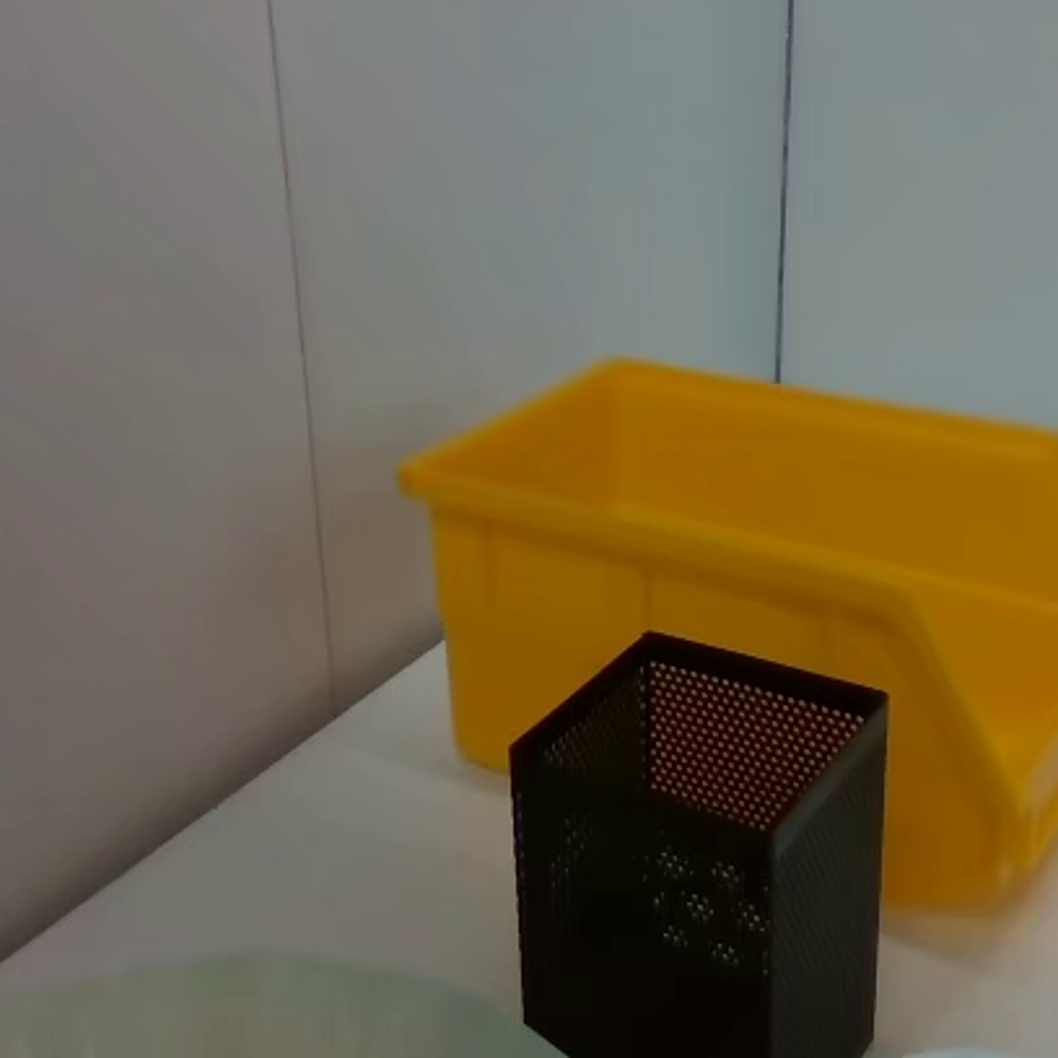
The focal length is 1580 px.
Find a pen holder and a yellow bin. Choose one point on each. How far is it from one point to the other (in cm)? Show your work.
Pen holder: pixel (701, 895), depth ≈ 36.4 cm
Yellow bin: pixel (799, 558), depth ≈ 45.2 cm
Difference in the image plane ≈ 8.1 cm
Depth difference = 45.2 - 36.4 = 8.8 cm
Total distance = √(difference in the image plane² + depth difference²) = √(8.1² + 8.8²) = 12.0 cm
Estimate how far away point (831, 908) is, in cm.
38.9
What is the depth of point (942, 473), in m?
0.56
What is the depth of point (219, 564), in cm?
55.7
